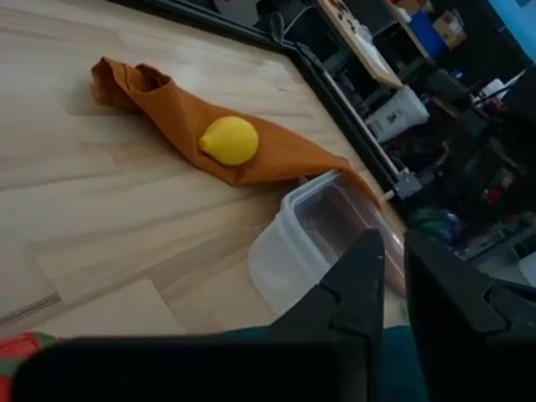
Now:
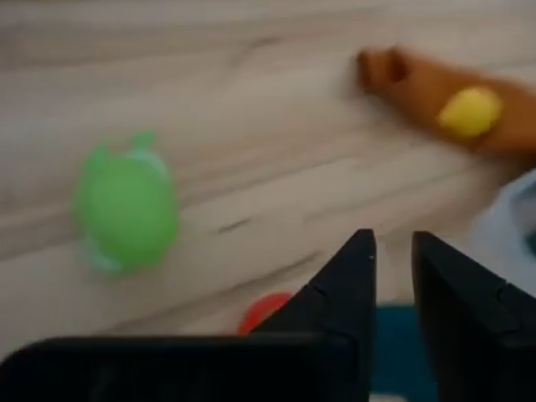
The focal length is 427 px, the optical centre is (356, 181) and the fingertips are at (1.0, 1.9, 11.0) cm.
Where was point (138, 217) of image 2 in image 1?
out of view
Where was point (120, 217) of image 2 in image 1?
out of view
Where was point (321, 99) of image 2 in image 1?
[48, 107]
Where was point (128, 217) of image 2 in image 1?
out of view
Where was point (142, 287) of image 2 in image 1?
out of view
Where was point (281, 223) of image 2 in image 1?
out of view
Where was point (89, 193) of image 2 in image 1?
out of view
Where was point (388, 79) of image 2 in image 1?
[142, 89]
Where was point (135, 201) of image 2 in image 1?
out of view
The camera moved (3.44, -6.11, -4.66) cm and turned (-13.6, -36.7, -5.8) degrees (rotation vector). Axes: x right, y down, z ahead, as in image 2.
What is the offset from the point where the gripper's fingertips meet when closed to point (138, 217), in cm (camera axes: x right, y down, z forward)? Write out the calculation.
In image 1: out of view, so can't triangulate
Estimated depth ≈ 22.4 cm
Right of the camera = (x - centre x) × depth / focal length = (138 - 356) × 22.4 / 427 = -11.4 cm
Down from the camera = (y - centre y) × depth / focal length = (217 - 181) × 22.4 / 427 = 1.9 cm
Offset = (right, down, depth) - fingertips = (-11.4, 1.9, 22.4) - (1.0, 1.9, 11.0) = (-12.4, 0.0, 11.4) cm
Between the fingers? no
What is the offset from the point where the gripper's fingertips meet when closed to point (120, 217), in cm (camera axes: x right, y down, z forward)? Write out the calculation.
In image 1: out of view, so can't triangulate
Estimated depth ≈ 22.2 cm
Right of the camera = (x - centre x) × depth / focal length = (120 - 356) × 22.2 / 427 = -12.3 cm
Down from the camera = (y - centre y) × depth / focal length = (217 - 181) × 22.2 / 427 = 1.9 cm
Offset = (right, down, depth) - fingertips = (-12.3, 1.9, 22.2) - (1.0, 1.9, 11.0) = (-13.3, 0.0, 11.2) cm
Between the fingers? no
